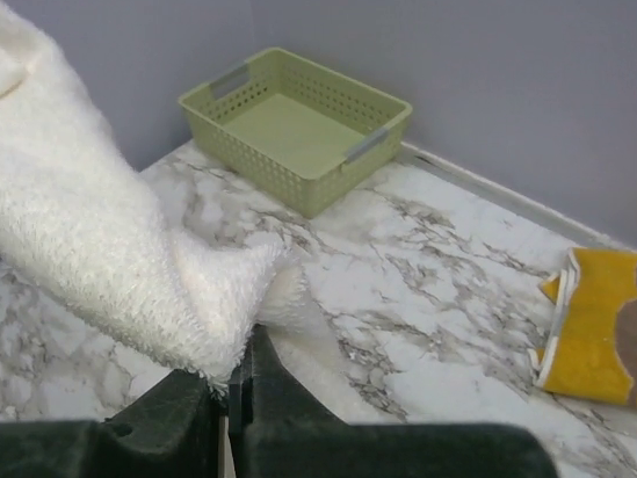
deeper of the pale green plastic basket and the white towel @ (x=140, y=274): The pale green plastic basket.
width (the pale green plastic basket): 31 centimetres.
distance from camera to the yellow towel @ (x=629, y=353): 46 centimetres.
